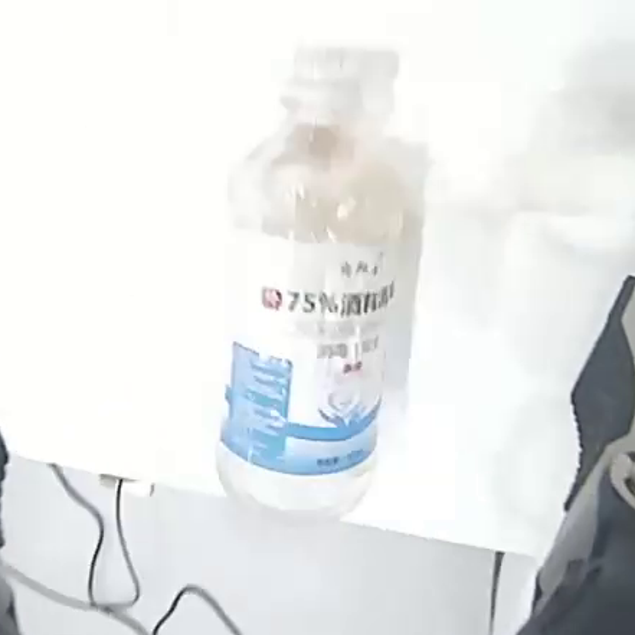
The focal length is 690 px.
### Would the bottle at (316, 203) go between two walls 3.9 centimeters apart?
No

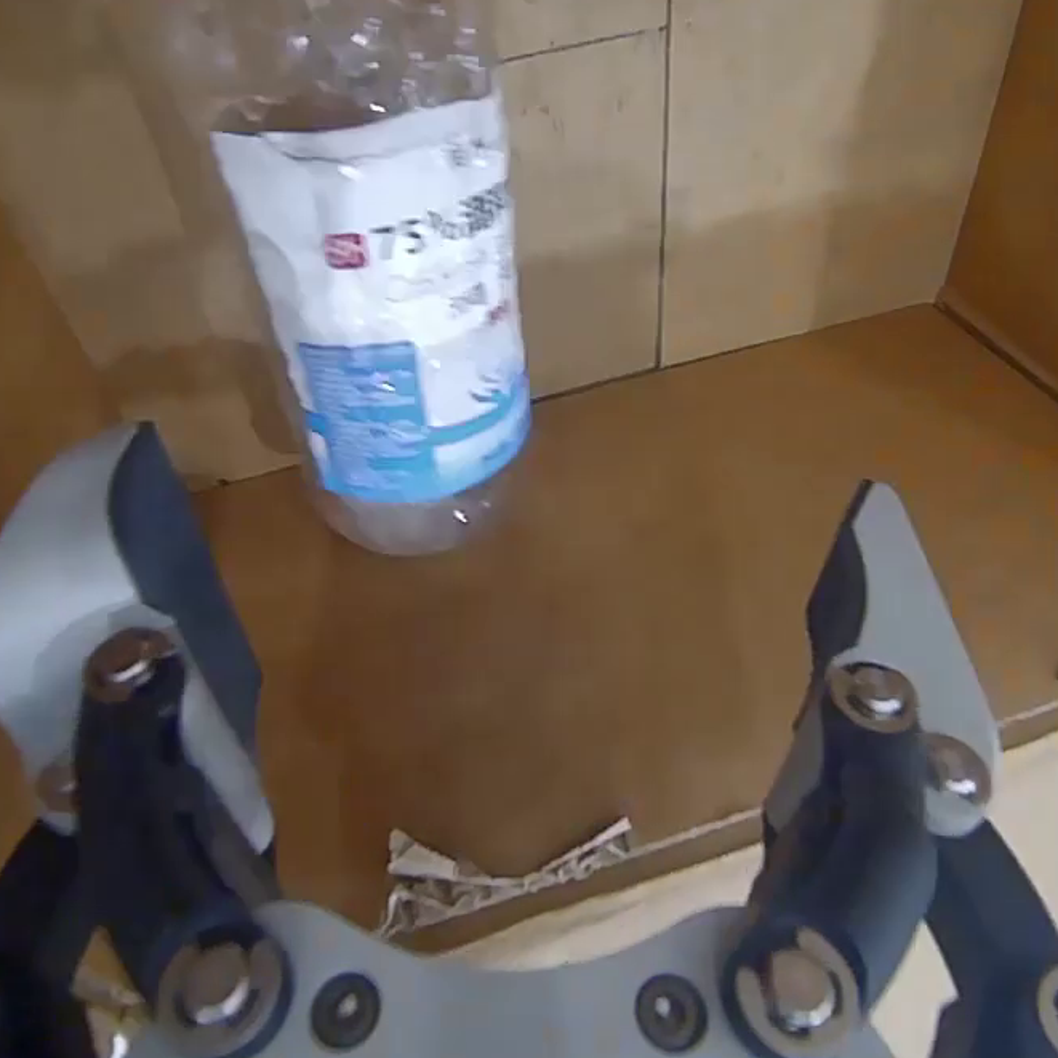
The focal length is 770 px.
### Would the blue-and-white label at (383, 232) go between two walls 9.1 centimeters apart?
Yes

